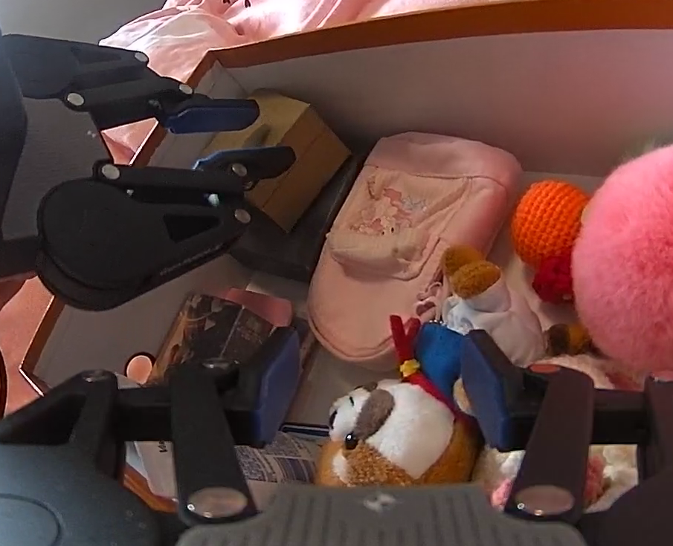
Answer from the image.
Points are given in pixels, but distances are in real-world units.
The spot at (332, 116) and the spot at (671, 37): distance? Use a full sentence.
=> The actual distance between the spot at (332, 116) and the spot at (671, 37) is close to 197 millimetres.
The spot at (462, 530) and the spot at (152, 399): distance? Use a full sentence.
=> The actual distance between the spot at (462, 530) and the spot at (152, 399) is close to 59 millimetres.
The spot at (18, 314) and the spot at (395, 436): distance? Use a full sentence.
=> The actual distance between the spot at (18, 314) and the spot at (395, 436) is close to 285 millimetres.
Please tell me the depth of the spot at (194, 197) as seen from the camera. Use a full sentence.
=> The estimated depth of the spot at (194, 197) from the camera is 212 millimetres.
